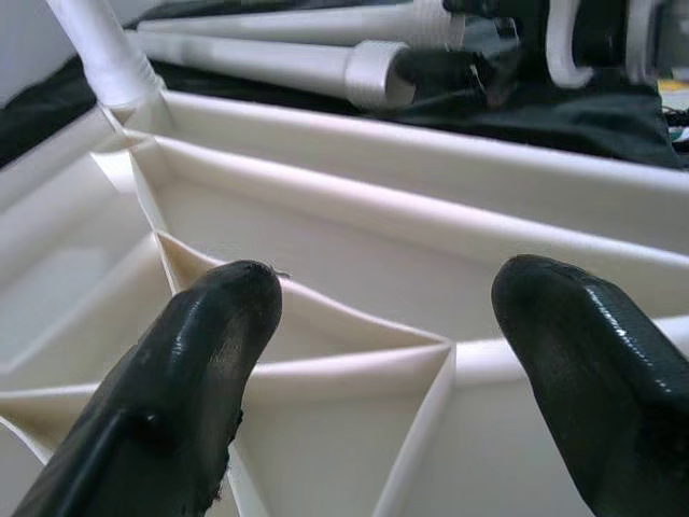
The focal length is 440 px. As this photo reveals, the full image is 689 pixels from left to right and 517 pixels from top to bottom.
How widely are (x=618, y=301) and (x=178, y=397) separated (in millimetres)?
67

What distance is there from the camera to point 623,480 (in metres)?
0.06

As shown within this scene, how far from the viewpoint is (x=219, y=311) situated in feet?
0.23

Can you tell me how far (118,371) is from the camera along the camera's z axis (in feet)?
0.20

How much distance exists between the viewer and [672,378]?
5.5 centimetres

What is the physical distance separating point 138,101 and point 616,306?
1.273ft

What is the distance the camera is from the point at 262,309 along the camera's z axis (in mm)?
91

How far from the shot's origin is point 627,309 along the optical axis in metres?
0.07

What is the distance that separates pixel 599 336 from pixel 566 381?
0.037ft

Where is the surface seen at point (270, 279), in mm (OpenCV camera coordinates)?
(-18, 5, 97)

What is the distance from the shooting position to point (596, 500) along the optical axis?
0.06 meters

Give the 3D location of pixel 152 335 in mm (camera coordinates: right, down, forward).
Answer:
(-30, 12, 66)

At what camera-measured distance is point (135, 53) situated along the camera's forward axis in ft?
1.17

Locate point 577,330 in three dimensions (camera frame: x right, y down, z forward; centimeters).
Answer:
(3.7, 1.2, 7.1)

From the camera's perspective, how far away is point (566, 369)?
0.241ft
